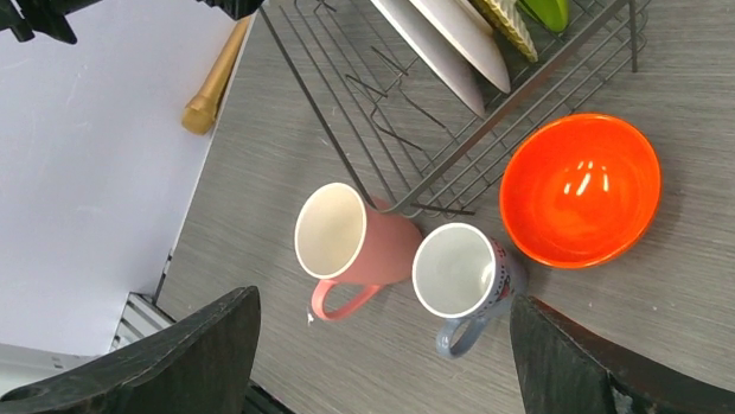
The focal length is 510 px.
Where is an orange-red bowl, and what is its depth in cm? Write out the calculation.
Pixel: (582, 176)
Edge pixels: (500, 190), (659, 190)
Apparent size = 659 - 500 = 159 px
Actual size ≈ 10.8 cm
Depth = focal length · actual size / apparent size = 510 · 10.8 / 159 = 34.6 cm
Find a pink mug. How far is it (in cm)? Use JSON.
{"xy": [376, 241], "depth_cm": 42.0}
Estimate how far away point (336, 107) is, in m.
0.614
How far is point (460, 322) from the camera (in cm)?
37.4
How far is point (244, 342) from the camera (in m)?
0.136
